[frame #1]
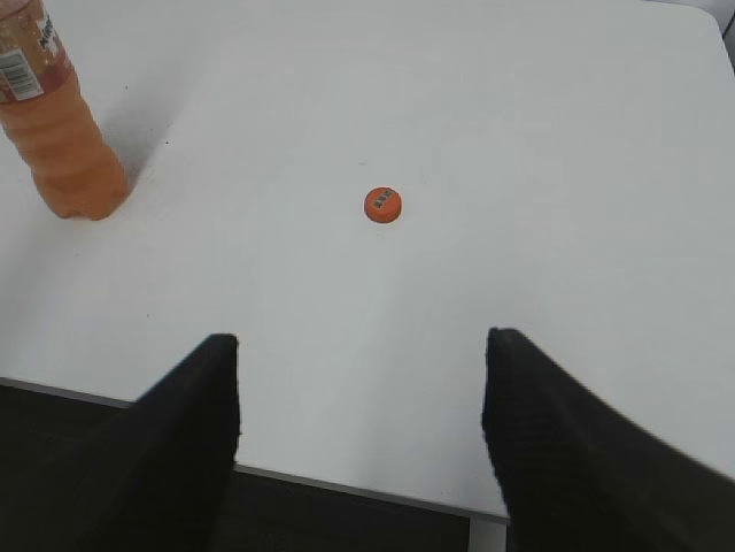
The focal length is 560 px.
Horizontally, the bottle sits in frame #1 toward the left.
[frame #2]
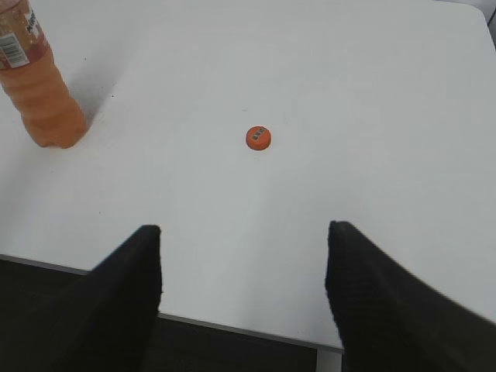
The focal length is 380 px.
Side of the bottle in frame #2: left.
